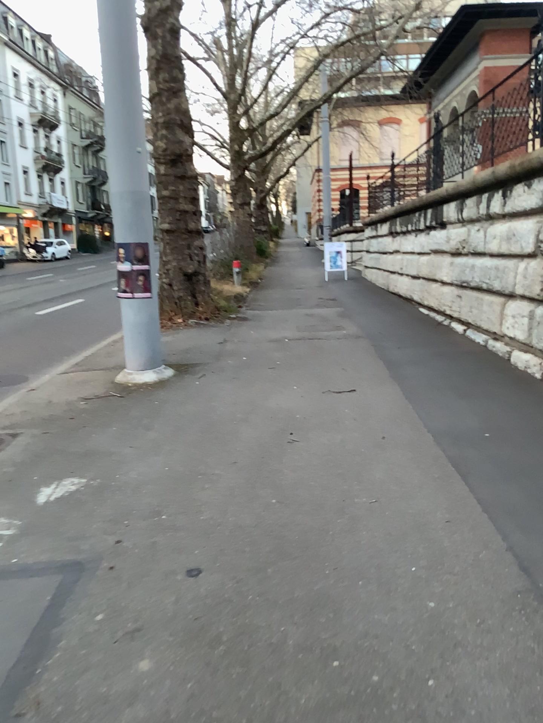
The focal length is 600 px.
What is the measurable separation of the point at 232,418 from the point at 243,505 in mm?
1522

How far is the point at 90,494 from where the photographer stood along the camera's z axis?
369cm

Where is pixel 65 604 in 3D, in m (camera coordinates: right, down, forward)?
(-0.90, 1.10, 2.61)

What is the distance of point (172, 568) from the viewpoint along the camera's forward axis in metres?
2.84

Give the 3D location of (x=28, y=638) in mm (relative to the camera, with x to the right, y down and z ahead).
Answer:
(-971, 1144, 2398)

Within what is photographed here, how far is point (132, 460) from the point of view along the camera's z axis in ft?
13.7

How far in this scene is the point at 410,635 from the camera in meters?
2.27

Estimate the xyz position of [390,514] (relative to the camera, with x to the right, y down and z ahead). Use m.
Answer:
(0.65, 0.87, 3.22)

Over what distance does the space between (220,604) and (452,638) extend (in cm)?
94

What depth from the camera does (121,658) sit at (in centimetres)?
225

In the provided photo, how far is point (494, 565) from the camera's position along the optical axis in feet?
8.82

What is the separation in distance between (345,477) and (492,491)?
86 cm

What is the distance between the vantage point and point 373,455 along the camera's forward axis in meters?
4.03

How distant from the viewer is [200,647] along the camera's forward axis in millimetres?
2283

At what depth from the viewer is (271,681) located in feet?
6.88

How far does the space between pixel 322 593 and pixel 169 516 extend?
1109 mm

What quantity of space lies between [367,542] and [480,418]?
201 cm
